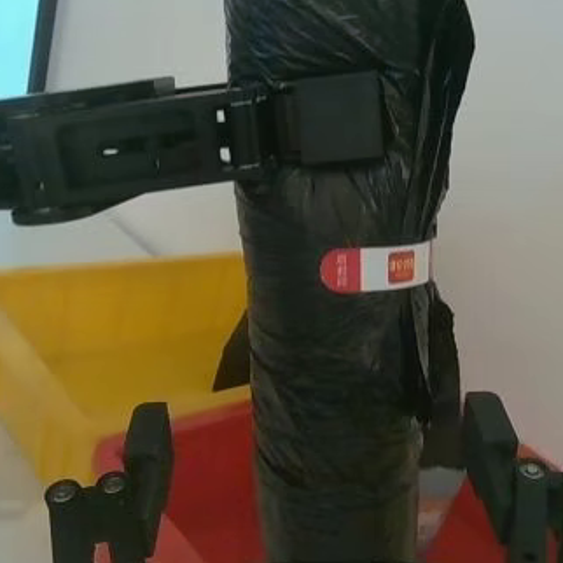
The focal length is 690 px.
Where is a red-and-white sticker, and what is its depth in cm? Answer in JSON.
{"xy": [369, 268], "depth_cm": 14.8}
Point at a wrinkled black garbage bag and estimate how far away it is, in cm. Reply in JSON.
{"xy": [354, 373], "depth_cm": 15.6}
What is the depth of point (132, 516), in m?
0.141
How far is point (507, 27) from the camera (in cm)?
41.3
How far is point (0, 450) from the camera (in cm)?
39.5
